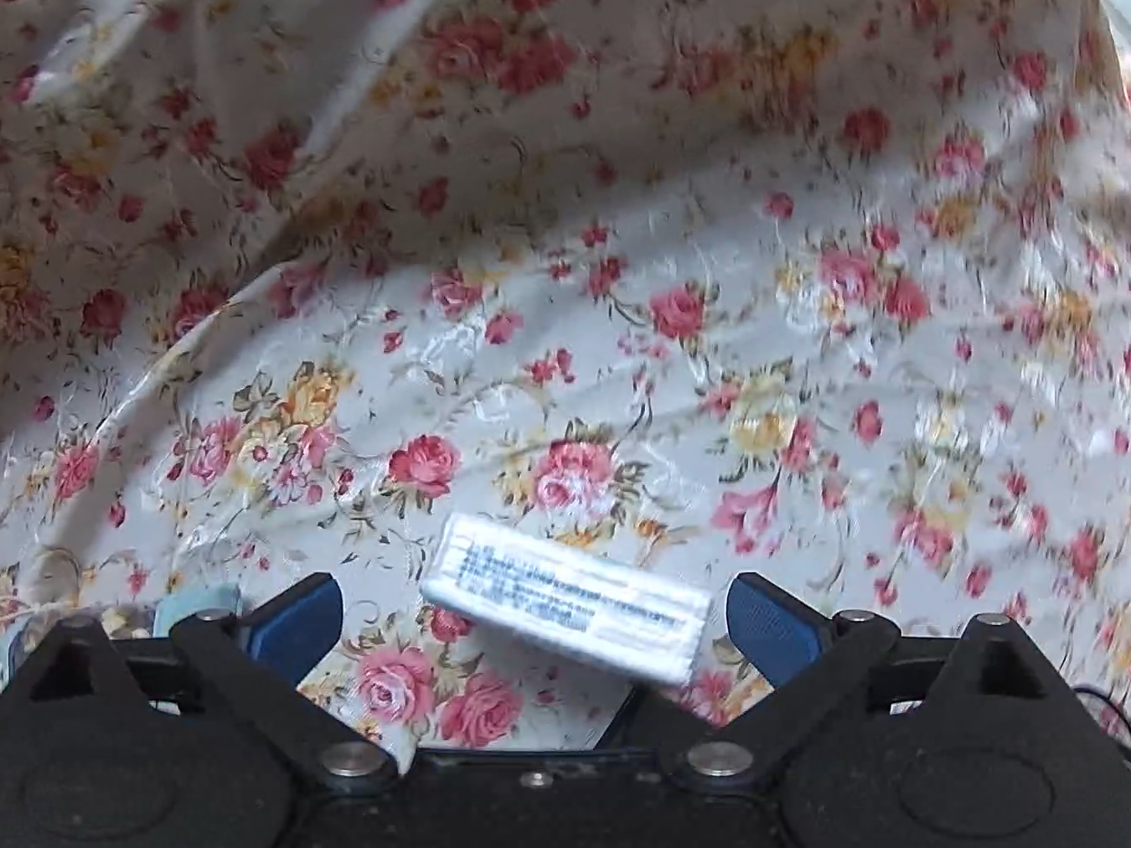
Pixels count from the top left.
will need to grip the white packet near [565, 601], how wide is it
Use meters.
0.026 meters.
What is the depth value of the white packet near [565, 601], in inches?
5.9 inches.
